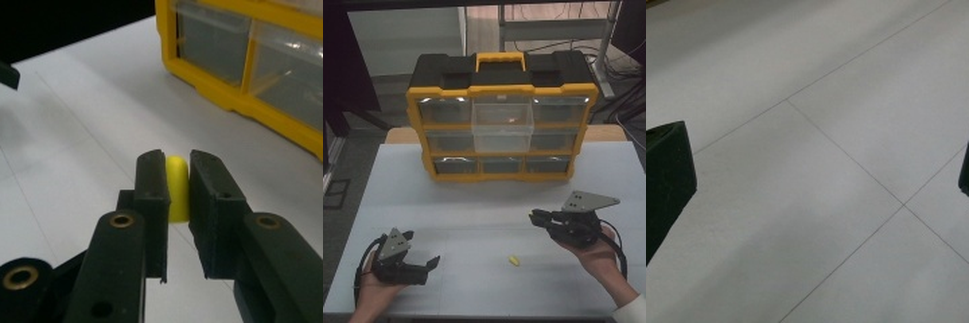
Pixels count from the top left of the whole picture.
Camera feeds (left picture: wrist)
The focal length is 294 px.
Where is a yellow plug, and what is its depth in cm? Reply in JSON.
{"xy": [175, 183], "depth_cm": 10.0}
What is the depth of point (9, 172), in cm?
30.1
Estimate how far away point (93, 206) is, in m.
0.264
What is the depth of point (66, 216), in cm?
25.9
